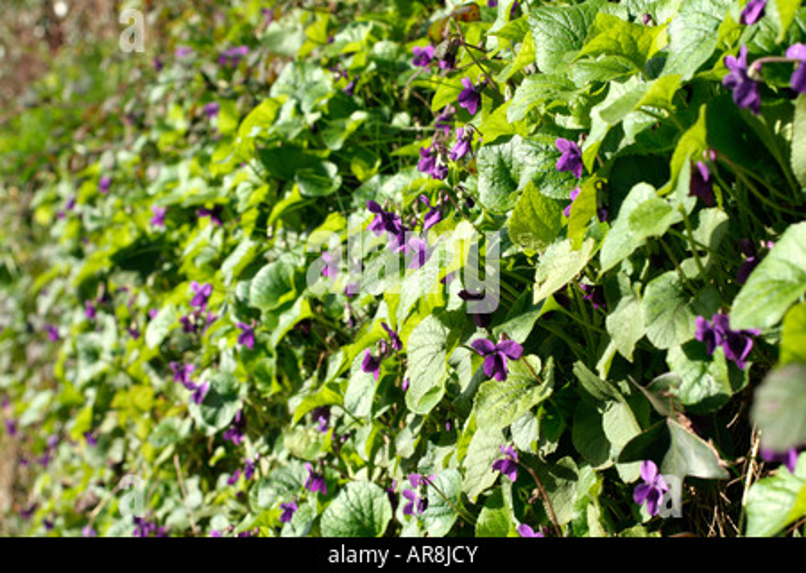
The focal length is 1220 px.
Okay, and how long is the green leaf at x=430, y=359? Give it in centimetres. 3.8 centimetres.
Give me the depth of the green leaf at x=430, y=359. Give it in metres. 0.454 metres.
